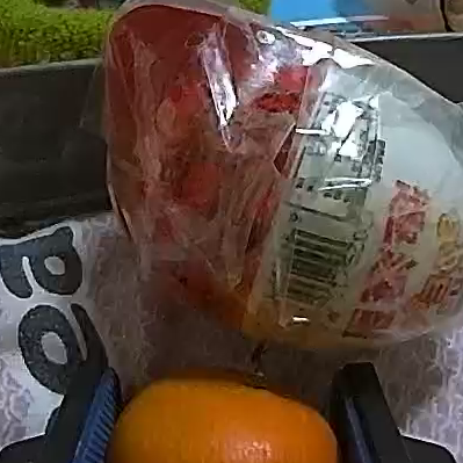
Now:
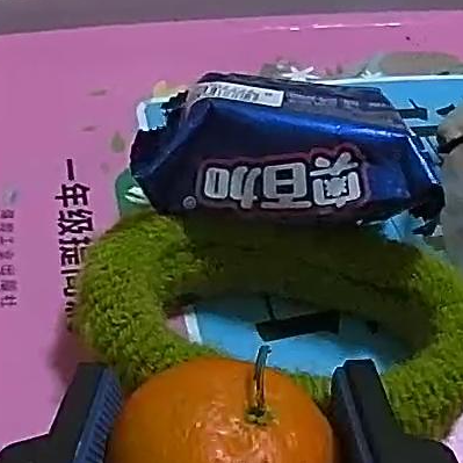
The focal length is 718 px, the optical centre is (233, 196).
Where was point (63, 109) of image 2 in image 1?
out of view
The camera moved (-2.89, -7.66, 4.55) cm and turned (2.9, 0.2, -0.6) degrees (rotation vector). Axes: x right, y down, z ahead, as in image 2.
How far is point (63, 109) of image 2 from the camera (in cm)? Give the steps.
Same point in image 1: out of view, so can't triangulate
Estimated depth ≈ 21.8 cm
